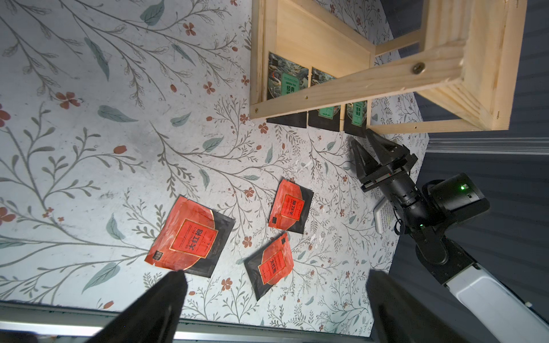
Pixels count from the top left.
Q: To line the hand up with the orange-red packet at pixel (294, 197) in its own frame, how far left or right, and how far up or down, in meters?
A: Right: 0.037 meters and down: 0.108 meters
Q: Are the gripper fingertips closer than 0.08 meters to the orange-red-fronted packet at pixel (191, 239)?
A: No
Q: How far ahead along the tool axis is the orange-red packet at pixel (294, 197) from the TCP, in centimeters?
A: 22.8 centimeters
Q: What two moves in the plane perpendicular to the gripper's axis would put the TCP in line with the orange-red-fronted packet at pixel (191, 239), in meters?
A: Left: 0.105 meters and down: 0.097 meters
